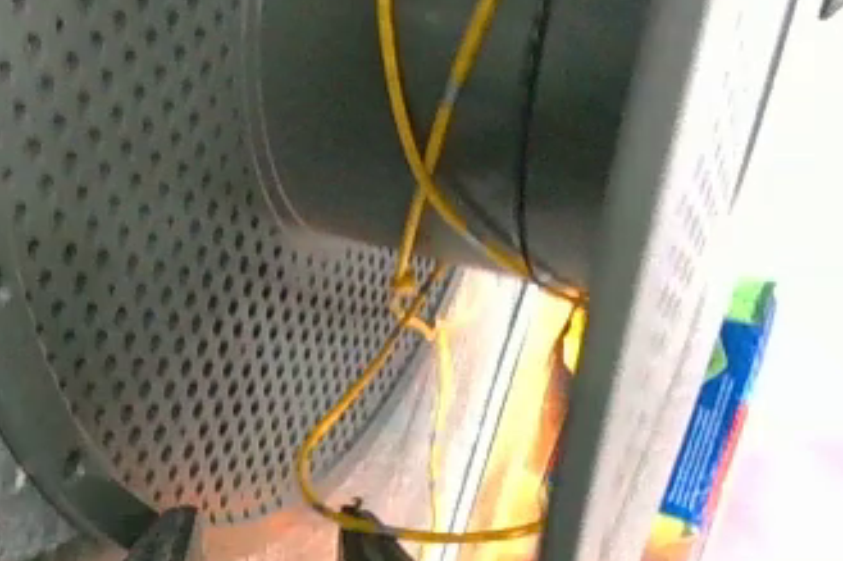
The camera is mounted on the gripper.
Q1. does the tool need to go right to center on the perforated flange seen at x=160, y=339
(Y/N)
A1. N.

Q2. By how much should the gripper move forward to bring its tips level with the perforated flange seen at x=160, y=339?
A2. Still 15 mm.

